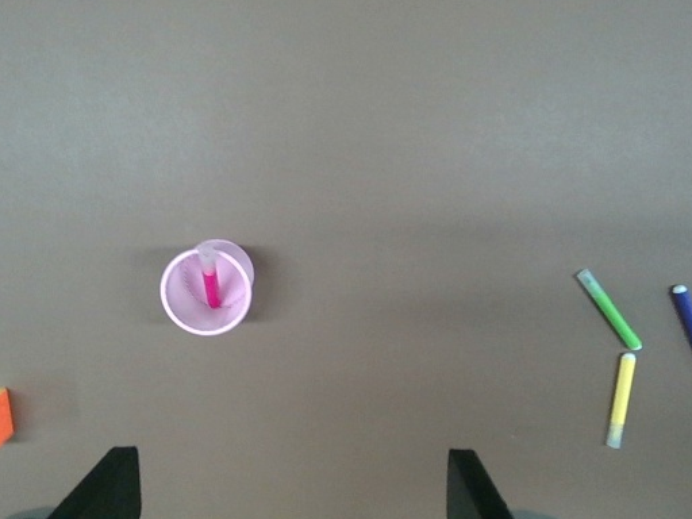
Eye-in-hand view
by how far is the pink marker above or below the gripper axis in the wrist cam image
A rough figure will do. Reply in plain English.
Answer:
Measured in the wrist cam image, the pink marker's vertical distance from the end effector's aim line is 60 millimeters up.
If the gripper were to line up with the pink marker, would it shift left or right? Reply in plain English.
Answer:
In this image, the pink marker sits on the gripper's left.
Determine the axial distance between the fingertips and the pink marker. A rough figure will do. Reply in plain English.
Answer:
Ignoring sideways offset, the pink marker is ahead of the fingertips along the tool axis by 350 millimeters.
